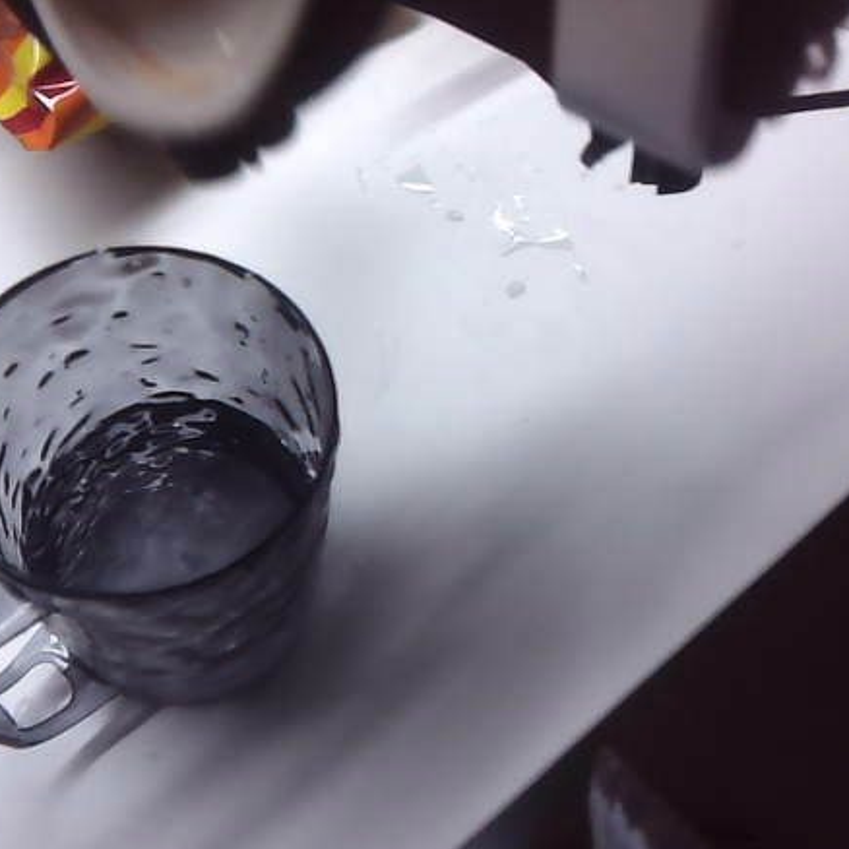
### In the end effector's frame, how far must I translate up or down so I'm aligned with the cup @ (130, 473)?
down 0.048 m

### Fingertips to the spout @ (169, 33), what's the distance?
0.088 m

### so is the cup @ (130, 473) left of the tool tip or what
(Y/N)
Y

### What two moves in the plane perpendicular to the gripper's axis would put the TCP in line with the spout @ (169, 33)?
left 0.011 m and up 0.069 m

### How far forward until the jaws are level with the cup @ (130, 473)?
0.141 m

